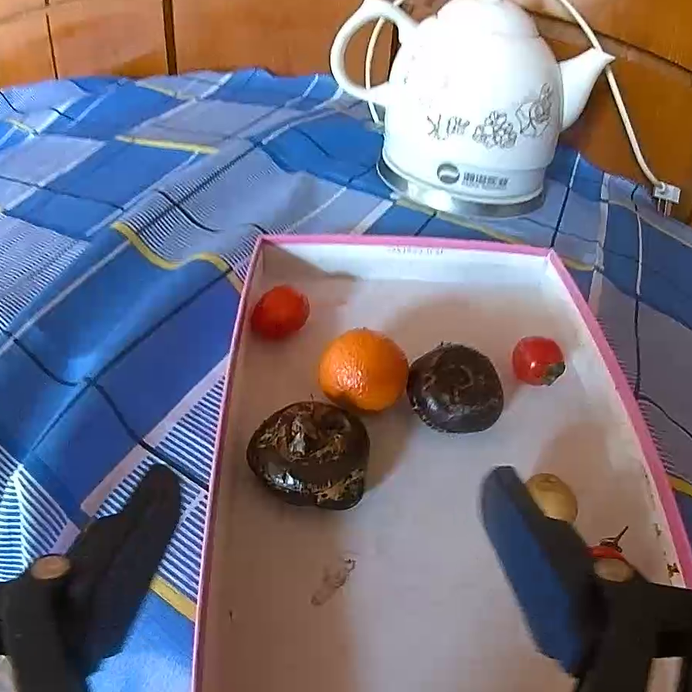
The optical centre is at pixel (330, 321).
Q1. xyz of the kettle relative to the camera, in inches, axes x right, y down, z forward.
A1. (4.2, -6.9, 11.7)

